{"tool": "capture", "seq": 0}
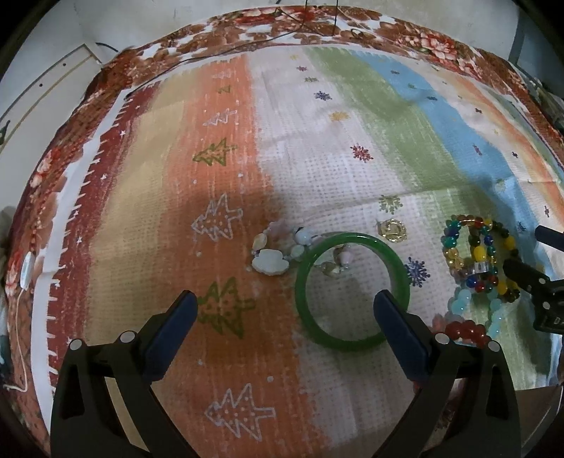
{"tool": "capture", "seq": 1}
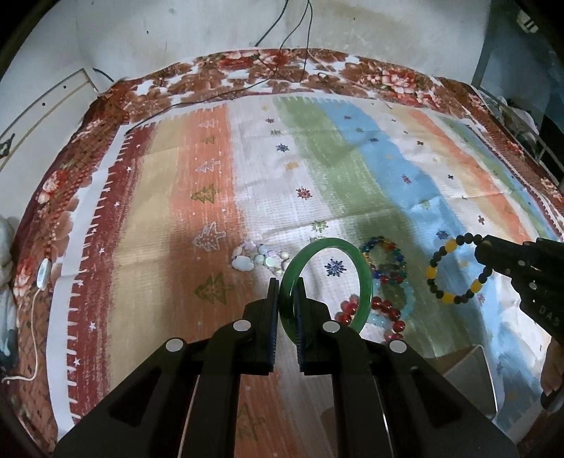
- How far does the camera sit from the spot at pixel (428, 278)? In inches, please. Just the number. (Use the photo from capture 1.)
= 8.9
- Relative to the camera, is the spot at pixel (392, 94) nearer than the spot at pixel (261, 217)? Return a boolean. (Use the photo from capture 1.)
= False
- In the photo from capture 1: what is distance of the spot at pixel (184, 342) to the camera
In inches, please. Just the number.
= 2.5
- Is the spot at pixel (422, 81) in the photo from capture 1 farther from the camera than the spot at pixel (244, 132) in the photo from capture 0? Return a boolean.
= True
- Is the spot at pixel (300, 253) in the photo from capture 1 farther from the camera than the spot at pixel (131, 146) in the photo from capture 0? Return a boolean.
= False
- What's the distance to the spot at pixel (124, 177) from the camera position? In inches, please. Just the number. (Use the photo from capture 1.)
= 12.1
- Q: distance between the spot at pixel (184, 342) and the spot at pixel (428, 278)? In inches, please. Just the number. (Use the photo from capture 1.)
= 10.6
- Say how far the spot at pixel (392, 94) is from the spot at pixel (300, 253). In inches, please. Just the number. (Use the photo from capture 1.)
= 32.8
